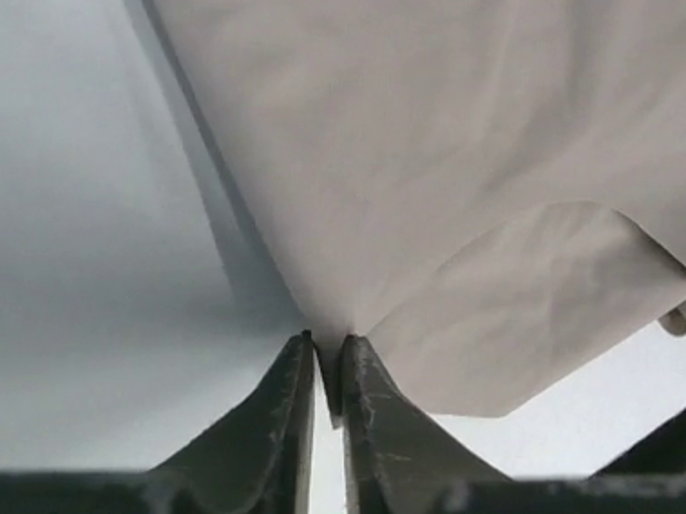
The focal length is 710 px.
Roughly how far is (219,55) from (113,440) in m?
0.079

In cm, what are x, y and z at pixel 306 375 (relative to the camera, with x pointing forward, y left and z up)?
(13.5, 0.7, -2.3)

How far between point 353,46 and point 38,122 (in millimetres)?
61

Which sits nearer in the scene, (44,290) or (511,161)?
(44,290)

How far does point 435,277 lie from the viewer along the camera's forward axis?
17.2cm

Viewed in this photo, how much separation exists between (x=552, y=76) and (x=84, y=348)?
0.399 ft

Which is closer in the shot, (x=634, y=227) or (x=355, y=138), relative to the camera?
(x=355, y=138)

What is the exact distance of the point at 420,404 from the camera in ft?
0.600

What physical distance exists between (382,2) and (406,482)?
0.099m

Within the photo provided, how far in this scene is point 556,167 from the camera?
0.179 m

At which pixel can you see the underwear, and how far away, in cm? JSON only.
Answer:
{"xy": [527, 67], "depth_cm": 16.5}

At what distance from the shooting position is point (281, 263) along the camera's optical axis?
14.9 centimetres

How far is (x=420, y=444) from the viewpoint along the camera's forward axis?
89mm

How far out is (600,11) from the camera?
0.170 m

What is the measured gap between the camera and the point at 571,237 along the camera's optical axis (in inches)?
7.79

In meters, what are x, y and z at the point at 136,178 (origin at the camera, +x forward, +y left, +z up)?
(0.125, 0.037, 0.014)

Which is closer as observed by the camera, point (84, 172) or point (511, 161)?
point (84, 172)

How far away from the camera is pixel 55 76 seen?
0.112 m
